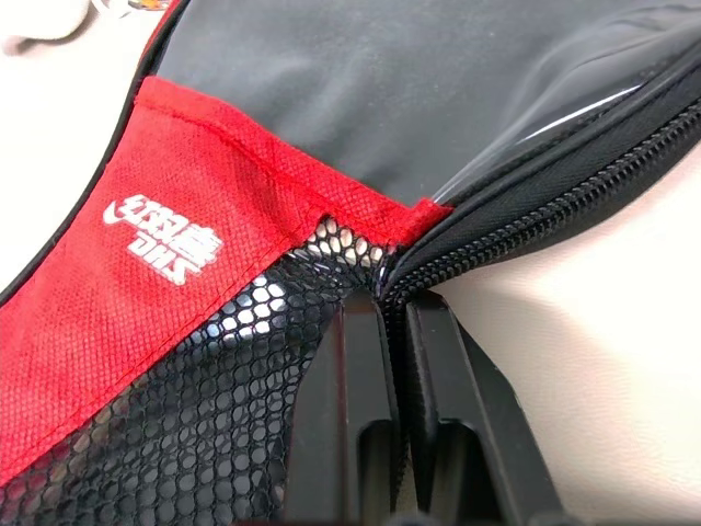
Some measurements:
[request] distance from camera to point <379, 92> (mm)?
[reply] Approx. 119 mm
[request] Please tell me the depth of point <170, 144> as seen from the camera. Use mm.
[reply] Approx. 122 mm
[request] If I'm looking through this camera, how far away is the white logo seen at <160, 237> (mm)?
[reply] Approx. 112 mm
